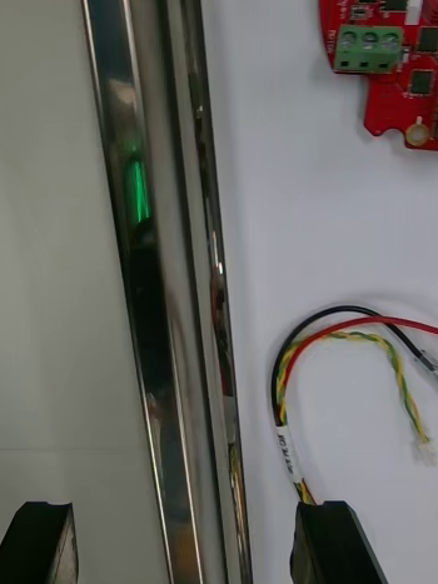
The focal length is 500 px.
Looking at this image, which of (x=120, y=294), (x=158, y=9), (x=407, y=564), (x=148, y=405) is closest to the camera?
(x=158, y=9)

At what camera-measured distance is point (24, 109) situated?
147 mm

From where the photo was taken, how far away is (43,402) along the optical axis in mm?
182

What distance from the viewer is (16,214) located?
6.23 inches

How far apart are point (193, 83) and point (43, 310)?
91 millimetres

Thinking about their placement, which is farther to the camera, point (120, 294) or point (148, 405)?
point (120, 294)

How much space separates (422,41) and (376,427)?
0.394ft

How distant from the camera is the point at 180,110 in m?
0.132

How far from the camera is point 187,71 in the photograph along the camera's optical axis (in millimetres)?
133

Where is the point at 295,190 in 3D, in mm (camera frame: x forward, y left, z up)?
(150, -23, 31)

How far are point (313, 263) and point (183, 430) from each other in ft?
0.213

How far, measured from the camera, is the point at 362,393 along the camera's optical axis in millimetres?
170

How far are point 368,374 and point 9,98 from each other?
14.5 cm

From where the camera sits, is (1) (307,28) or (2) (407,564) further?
(2) (407,564)

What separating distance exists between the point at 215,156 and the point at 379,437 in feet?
0.360

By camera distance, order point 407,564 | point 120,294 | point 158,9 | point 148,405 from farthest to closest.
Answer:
point 407,564, point 120,294, point 148,405, point 158,9

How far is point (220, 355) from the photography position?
0.527ft

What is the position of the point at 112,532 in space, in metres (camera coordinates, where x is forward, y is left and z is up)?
(0.201, 0.044, -0.098)

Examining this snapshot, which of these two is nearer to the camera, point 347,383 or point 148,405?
point 148,405

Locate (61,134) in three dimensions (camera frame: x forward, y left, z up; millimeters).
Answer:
(149, 49, 49)

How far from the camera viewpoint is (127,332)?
17.0cm

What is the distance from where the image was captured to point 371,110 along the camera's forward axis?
0.139 metres

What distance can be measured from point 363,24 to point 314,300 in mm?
80
